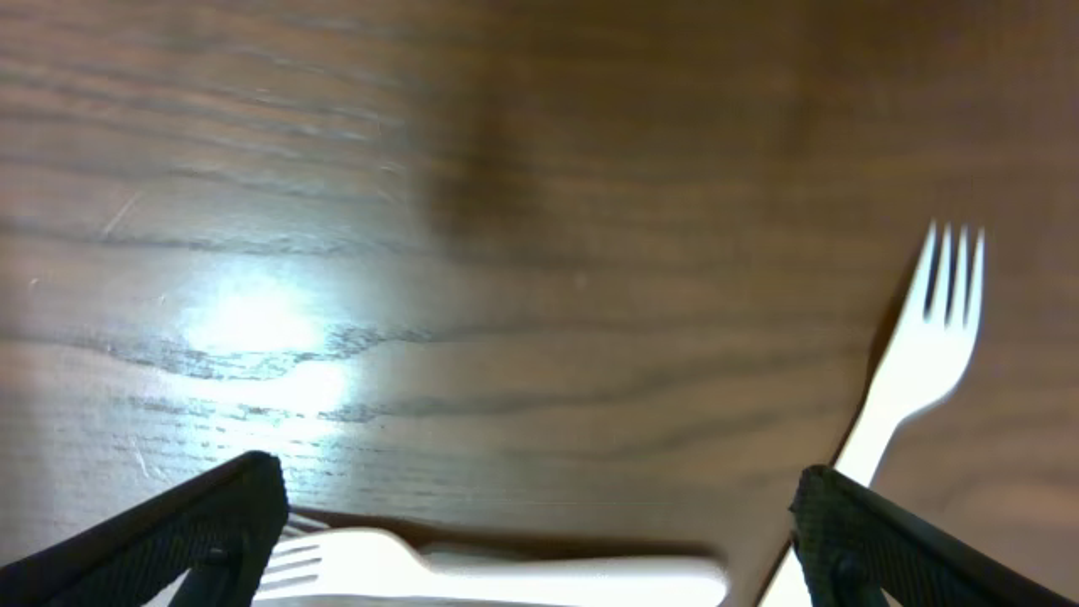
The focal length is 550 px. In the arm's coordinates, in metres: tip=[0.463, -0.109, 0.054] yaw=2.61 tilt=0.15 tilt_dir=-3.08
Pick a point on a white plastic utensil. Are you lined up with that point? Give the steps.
White plastic utensil: pixel (346, 562)
Spot straight below the gripper: (507, 348)
Offset right in the image ≈ -0.055 m
Offset up in the image ≈ -0.079 m
Image right, in the arm's axes = (cos(yaw), sin(yaw)) = (cos(2.61), sin(2.61)) = (-0.862, 0.507)
Image up, in the arm's axes = (-sin(yaw), cos(yaw)) = (-0.507, -0.862)
Move = offset right × image right + offset up × image up = -0.055 × (-0.862, 0.507) + (-0.079) × (-0.507, -0.862) = (0.087, 0.040) m
Target = tip + move = (0.463, -0.109) + (0.087, 0.040) = (0.550, -0.069) m
Length of the move = √(0.087² + 0.040²) = 0.096 m
Lined up (within 0.02 m)? 0.096 ≥ 0.02, so no
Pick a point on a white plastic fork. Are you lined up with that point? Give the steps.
White plastic fork: pixel (931, 346)
Spot straight below the gripper: (507, 348)
Offset right in the image ≈ 0.122 m
Offset up in the image ≈ -0.001 m
Image right, in the arm's axes = (cos(yaw), sin(yaw)) = (cos(2.61), sin(2.61)) = (-0.862, 0.507)
Image up, in the arm's axes = (-sin(yaw), cos(yaw)) = (-0.507, -0.862)
Move = offset right × image right + offset up × image up = 0.122 × (-0.862, 0.507) + (-0.001) × (-0.507, -0.862) = (-0.105, 0.063) m
Target = tip + move = (0.463, -0.109) + (-0.105, 0.063) = (0.358, -0.046) m
Length of the move = √((-0.105)² + 0.063²) = 0.122 m
Lined up (within 0.02 m)? 0.122 ≥ 0.02, so no
